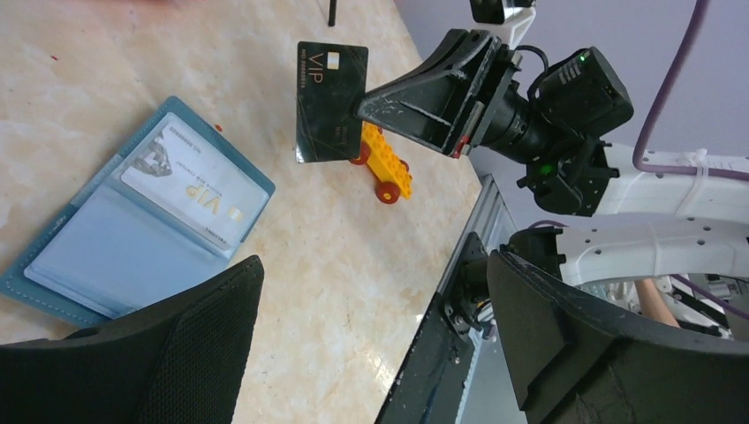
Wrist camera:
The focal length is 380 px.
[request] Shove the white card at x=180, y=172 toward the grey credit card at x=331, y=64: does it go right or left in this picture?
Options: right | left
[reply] right
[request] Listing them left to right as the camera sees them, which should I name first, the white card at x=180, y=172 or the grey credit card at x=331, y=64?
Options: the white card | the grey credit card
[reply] the white card
